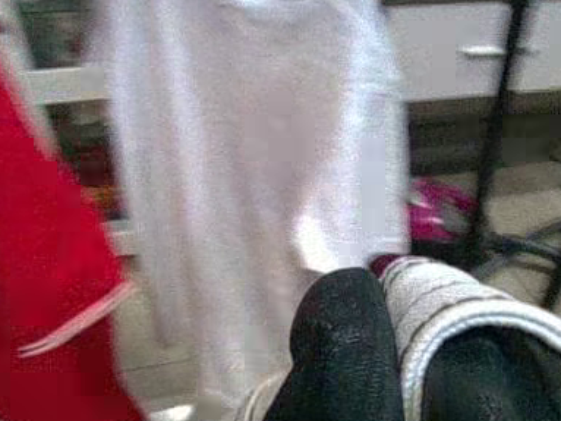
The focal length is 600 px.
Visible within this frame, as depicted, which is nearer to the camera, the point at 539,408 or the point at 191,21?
the point at 539,408

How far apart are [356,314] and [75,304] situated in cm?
45.4

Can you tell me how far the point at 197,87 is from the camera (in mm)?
620

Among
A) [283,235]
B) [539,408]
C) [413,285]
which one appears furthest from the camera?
[283,235]

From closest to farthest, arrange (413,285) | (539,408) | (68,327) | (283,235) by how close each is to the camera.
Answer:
(539,408) < (413,285) < (68,327) < (283,235)

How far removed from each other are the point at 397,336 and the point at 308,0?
47.6 centimetres

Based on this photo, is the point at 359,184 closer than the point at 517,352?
No

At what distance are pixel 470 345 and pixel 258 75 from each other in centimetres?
53.2

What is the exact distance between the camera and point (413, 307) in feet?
0.247

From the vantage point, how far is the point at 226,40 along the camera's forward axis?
0.580m

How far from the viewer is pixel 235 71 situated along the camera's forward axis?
1.943 ft

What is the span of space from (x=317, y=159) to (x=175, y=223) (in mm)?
232

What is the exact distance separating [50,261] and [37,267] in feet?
0.033

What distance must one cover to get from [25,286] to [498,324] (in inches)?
17.95

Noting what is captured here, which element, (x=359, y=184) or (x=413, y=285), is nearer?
(x=413, y=285)

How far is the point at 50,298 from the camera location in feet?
1.560

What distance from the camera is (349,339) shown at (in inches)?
2.65

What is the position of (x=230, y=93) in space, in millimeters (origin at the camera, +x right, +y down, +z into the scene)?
(-48, -114, 607)

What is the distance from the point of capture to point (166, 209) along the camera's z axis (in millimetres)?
720

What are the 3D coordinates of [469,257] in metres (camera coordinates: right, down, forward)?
(0.270, 0.068, 0.830)

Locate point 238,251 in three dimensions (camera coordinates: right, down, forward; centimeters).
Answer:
(-4.9, 5.0, 70.3)

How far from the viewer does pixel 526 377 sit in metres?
0.065

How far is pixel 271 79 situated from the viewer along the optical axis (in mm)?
571
